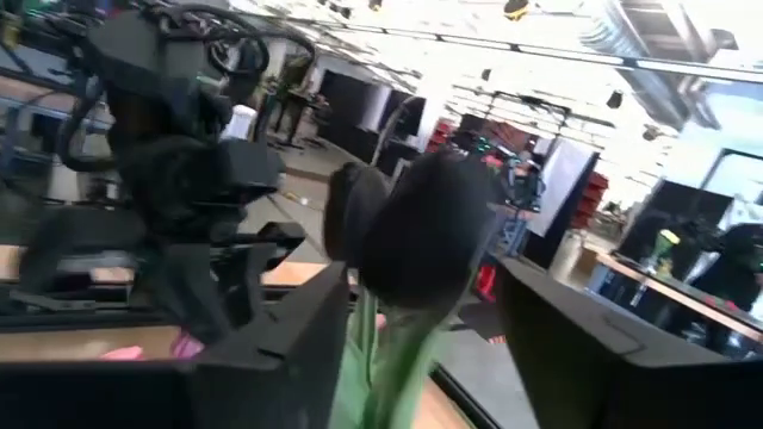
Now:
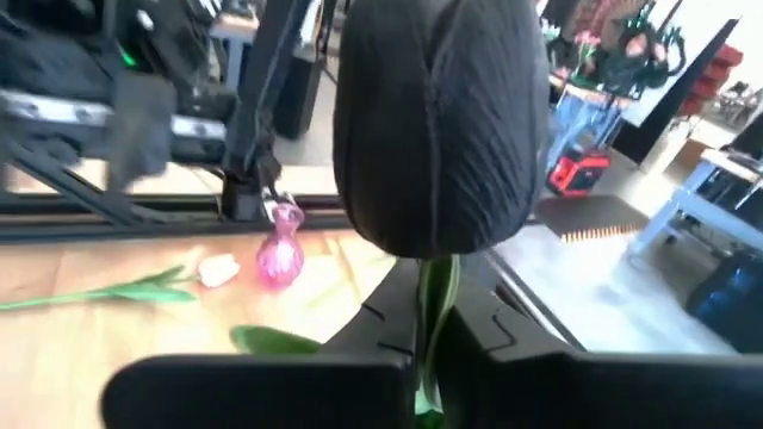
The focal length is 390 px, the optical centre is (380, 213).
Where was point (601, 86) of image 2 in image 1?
[508, 200]
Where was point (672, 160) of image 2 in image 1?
[573, 265]
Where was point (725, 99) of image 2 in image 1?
[603, 216]
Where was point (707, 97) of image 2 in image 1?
[590, 213]
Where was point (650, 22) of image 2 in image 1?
[536, 152]
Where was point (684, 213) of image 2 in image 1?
hidden
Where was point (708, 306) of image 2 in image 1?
hidden
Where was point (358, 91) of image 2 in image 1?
moved
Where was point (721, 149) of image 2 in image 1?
[610, 254]
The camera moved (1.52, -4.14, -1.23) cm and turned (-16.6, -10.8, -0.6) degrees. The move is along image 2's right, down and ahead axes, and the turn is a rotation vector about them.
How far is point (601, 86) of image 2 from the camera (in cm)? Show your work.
In image 1: (508, 200)
Lens distortion: small
Without the rotation = (508, 200) rotated by (16.6, 10.8, 0.6) degrees = (607, 77)
Disparity in y = 77 - 86 = -9 px, too small to triangulate
Estimated depth ≈ 309.3 cm
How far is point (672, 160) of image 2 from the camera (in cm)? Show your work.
In image 1: (573, 265)
Lens distortion: small
Without the rotation = (573, 265) rotated by (16.6, 10.8, 0.6) degrees = (676, 153)
Disparity in y = 153 - 160 = -7 px, too small to triangulate
Estimated depth ≈ 428.2 cm
